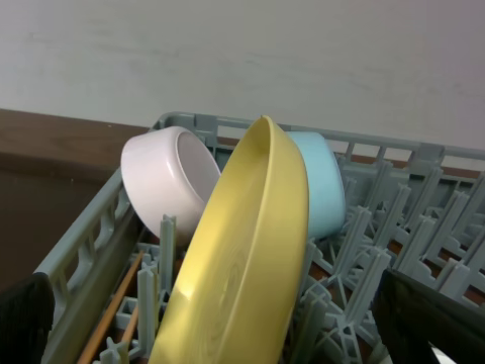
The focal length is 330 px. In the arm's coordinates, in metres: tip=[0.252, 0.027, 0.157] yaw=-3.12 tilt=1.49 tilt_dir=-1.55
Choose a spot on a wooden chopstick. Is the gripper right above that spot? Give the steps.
Wooden chopstick: at (108, 317)
Where the gripper would land: below the image
Offset right in the image: about -0.072 m
Offset up in the image: about 0.106 m
Image right, in the arm's axes = (cos(yaw), sin(yaw)) = (cos(-3.12), sin(-3.12)) = (-1.000, -0.022)
Image up, in the arm's axes = (-sin(yaw), cos(yaw)) = (0.022, -1.000)
Move = offset right * image right + offset up * image up = -0.072 * (-1.000, -0.022) + 0.106 * (0.022, -1.000) = (0.074, -0.104) m
Target = tip + move = (0.252, 0.027) + (0.074, -0.104) = (0.326, -0.077) m
Length of the move = sqrt(0.074^2 + (-0.104)^2) = 0.128 m
Lined up (within 0.02 m)? 0.128 >= 0.02, so no
